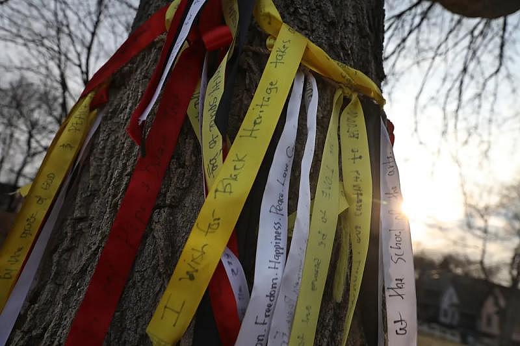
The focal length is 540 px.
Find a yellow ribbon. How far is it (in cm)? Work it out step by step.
Pixel: (318, 237)
Edge pixels: (303, 344), (340, 89)
Span in pixels = sqrt((340 - 303)^2 + (344 - 89)^2) = 258 px
Real span ≈ 34.3 cm
Distance = focal length * real span / span in pixels = 540 * 34.3 / 258 = 71.8 cm
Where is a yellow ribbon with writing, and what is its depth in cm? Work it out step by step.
Pixel: (227, 193)
Edge pixels: (162, 344), (297, 32)
Span in pixels = sqrt((297 - 162)^2 + (344 - 32)^2) = 340 px
Real span ≈ 41.6 cm
Distance = focal length * real span / span in pixels = 540 * 41.6 / 340 = 66.1 cm
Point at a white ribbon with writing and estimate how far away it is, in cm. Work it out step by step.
Pixel: (396, 254)
Edge pixels: (382, 122), (403, 344)
Span in pixels = sqrt((403 - 382)^2 + (344 - 122)^2) = 223 px
Real span ≈ 32.8 cm
Distance = focal length * real span / span in pixels = 540 * 32.8 / 223 = 79.4 cm
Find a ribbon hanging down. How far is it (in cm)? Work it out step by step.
Pixel: (299, 231)
Edge pixels: (281, 344), (312, 77)
Span in pixels = sqrt((312 - 281)^2 + (344 - 77)^2) = 269 px
Real span ≈ 33.9 cm
Distance = focal length * real span / span in pixels = 540 * 33.9 / 269 = 68.1 cm
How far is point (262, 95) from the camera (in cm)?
75.3
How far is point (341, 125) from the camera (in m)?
0.848
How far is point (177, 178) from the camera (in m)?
0.763
